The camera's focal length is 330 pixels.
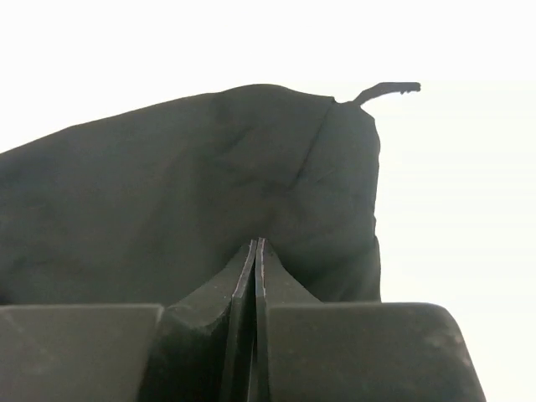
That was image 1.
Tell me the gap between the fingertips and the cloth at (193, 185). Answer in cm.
7.4
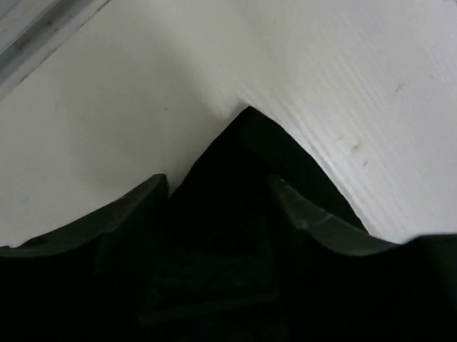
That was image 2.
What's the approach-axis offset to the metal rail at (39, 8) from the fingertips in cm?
5.8
